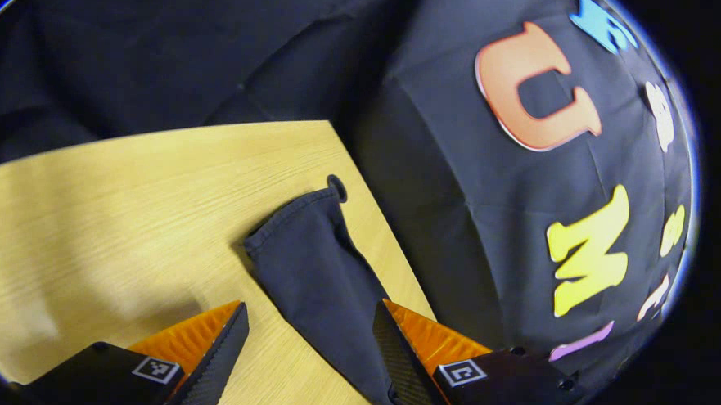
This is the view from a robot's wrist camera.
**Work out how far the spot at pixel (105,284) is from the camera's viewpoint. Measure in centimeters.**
Along the camera's viewing axis, the spot at pixel (105,284) is 8.8cm out.

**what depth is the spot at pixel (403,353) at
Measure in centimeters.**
In this image, the depth of the spot at pixel (403,353) is roughly 9.1cm.

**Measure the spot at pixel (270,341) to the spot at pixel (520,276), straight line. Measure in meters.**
The 3D distance between the spot at pixel (270,341) and the spot at pixel (520,276) comes to 0.571m.

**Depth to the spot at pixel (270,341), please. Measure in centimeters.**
From the lens, the spot at pixel (270,341) is about 17.7cm away.

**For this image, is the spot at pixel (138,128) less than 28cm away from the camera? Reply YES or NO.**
NO

